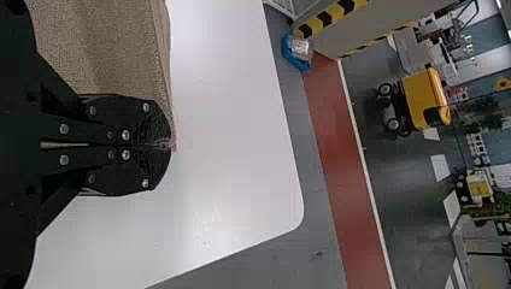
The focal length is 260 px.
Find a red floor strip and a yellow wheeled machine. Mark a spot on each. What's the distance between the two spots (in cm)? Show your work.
Red floor strip: at (350, 201), depth ≈ 238.1 cm
Yellow wheeled machine: at (412, 99), depth ≈ 345.8 cm
Offset in the image plane ≈ 165.1 cm
Depth offset = 345.8 - 238.1 = 107.7 cm
Distance = sqrt(offset in the image plane^2 + depth offset^2) = sqrt(165.1^2 + 107.7^2) = 197.1 cm
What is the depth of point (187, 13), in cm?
36.3
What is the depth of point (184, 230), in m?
0.276
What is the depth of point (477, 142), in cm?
1169.6
